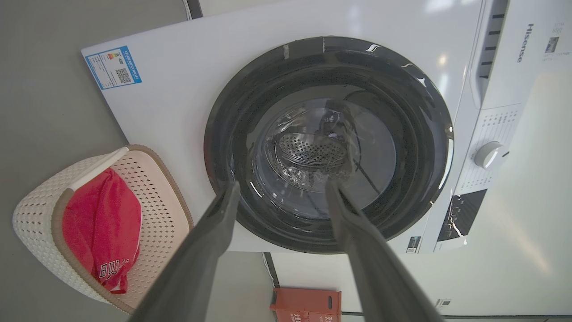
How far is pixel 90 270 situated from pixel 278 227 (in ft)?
1.196

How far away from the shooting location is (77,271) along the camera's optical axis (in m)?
0.278

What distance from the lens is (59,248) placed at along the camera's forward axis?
0.265 m

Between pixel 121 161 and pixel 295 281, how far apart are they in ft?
4.705

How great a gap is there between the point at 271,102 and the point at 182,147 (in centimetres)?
23.9

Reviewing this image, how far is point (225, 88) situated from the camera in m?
0.401

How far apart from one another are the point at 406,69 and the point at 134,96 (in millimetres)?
525

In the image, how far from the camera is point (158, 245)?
531mm

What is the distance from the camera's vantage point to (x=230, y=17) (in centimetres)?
36.1

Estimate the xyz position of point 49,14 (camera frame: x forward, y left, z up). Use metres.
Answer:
(0.392, 0.454, 0.270)

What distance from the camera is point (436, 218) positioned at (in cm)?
50.4

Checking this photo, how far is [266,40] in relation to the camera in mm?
364

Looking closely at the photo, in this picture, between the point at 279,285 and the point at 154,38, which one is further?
the point at 279,285

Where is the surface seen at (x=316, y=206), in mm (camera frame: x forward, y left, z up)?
(555, -83, -133)

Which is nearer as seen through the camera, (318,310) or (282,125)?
(282,125)

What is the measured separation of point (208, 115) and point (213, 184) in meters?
0.161

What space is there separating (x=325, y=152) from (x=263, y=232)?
25.4cm

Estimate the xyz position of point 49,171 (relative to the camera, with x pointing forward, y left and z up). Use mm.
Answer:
(379, 426, -32)

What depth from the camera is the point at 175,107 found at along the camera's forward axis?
0.458m

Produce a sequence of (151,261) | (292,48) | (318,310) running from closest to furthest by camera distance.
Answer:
1. (292,48)
2. (151,261)
3. (318,310)

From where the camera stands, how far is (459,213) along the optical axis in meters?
0.492

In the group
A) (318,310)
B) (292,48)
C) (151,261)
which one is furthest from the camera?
(318,310)

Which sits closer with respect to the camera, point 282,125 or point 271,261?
point 282,125
